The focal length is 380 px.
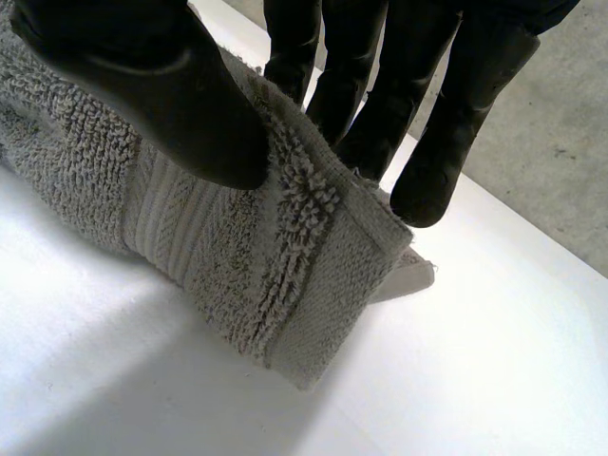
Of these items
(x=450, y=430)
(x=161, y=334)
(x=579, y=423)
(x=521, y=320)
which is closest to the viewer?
(x=161, y=334)

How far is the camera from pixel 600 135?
517 mm

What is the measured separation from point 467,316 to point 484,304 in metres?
0.04

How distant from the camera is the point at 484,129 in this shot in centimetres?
58.6

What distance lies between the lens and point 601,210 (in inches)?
21.31

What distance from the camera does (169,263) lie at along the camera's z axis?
162 mm

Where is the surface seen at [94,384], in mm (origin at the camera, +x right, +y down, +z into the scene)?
(-74, 57, 133)

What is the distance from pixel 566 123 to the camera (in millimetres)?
531

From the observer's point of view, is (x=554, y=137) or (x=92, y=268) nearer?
(x=92, y=268)

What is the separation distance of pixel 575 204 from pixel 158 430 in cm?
63.6

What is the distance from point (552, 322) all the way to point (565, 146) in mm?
320

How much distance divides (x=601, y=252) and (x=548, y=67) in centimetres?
28.4

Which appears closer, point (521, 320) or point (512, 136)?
point (521, 320)

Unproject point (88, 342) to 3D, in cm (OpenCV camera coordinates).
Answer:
(-8.1, 4.5, 14.2)

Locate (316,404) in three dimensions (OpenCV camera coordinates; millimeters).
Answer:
(7, 82, 170)

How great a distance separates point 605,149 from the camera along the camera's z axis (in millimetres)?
518

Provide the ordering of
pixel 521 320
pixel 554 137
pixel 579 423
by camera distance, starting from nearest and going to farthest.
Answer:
pixel 579 423, pixel 521 320, pixel 554 137

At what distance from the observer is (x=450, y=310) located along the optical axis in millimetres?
279

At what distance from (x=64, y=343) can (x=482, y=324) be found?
27.2cm

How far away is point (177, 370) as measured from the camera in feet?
0.49

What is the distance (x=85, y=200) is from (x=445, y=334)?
229mm

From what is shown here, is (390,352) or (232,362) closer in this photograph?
(232,362)

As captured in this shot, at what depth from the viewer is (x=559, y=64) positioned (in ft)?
1.69
